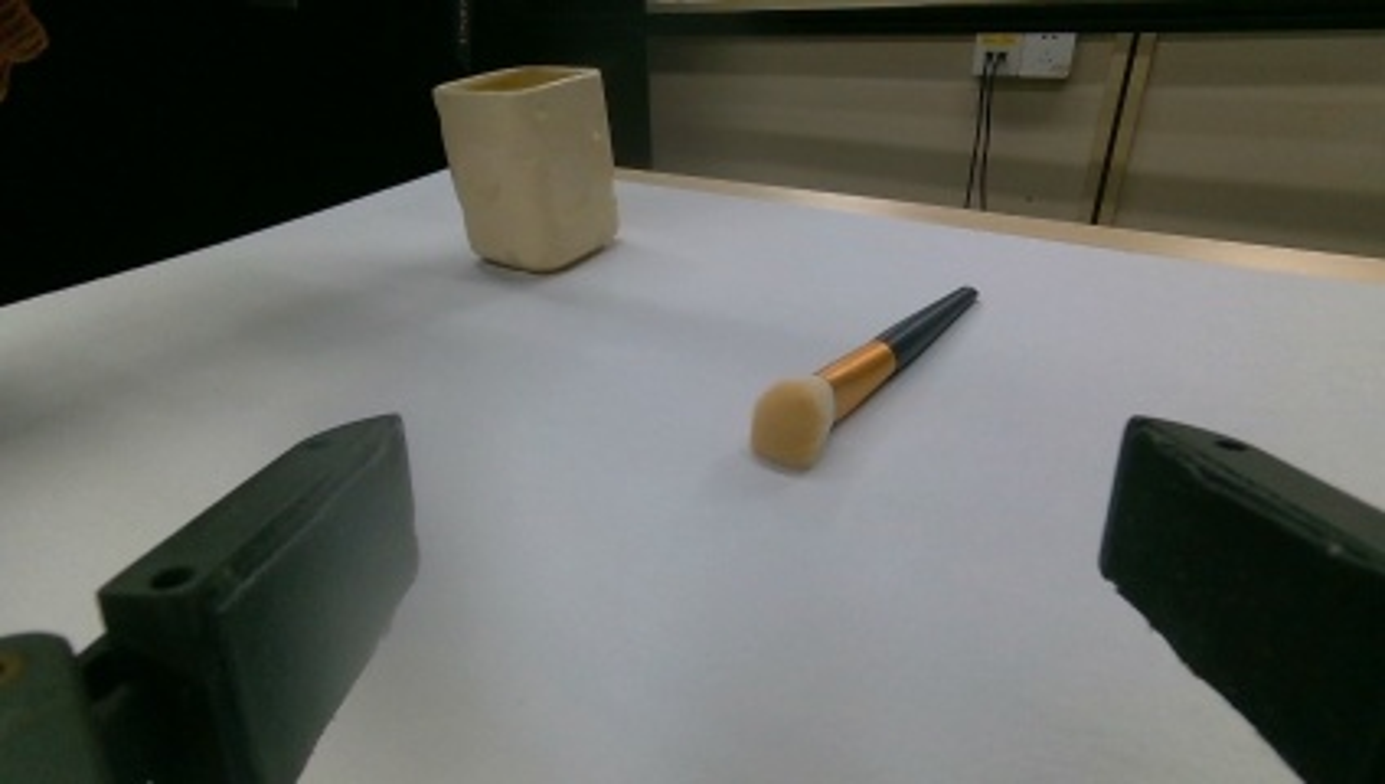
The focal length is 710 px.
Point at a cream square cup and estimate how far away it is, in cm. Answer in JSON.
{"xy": [521, 115], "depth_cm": 38.7}
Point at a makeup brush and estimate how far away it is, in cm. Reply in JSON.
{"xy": [805, 403], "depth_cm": 25.6}
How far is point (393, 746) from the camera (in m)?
0.179
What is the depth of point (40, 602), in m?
0.233
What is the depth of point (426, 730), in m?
0.183
